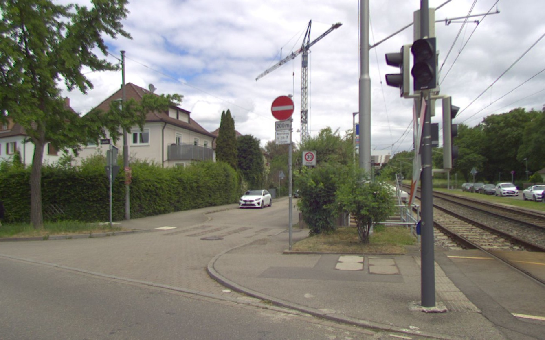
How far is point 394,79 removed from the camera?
5.31 m

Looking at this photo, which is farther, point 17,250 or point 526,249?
point 17,250

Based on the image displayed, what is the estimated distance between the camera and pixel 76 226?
1530cm

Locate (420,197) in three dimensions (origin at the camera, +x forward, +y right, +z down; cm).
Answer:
(471, 169, 31)

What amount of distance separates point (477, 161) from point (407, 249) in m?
80.0

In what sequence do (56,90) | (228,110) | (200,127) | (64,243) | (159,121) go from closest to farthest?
1. (64,243)
2. (56,90)
3. (159,121)
4. (228,110)
5. (200,127)

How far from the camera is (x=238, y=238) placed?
13809 mm

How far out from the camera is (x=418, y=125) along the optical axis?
476 centimetres

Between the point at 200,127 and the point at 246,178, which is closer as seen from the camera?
the point at 246,178

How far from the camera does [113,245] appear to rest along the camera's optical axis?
39.2 ft

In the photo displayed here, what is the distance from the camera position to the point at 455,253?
8519 millimetres

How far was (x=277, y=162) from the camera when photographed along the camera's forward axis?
65.8 metres

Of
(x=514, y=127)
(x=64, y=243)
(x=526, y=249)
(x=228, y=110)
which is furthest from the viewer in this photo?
(x=514, y=127)

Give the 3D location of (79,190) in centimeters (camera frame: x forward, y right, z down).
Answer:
(1810, -874, 89)

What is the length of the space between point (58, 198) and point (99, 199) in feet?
5.69

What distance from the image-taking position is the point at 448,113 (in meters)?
4.75

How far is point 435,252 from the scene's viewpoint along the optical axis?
28.8 feet

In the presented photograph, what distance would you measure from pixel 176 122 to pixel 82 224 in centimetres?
2186

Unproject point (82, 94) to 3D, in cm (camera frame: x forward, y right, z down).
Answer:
(1607, -764, -295)

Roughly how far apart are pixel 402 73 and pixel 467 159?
8361 cm

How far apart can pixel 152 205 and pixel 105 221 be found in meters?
3.80

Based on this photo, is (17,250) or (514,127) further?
(514,127)

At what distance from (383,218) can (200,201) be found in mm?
21070
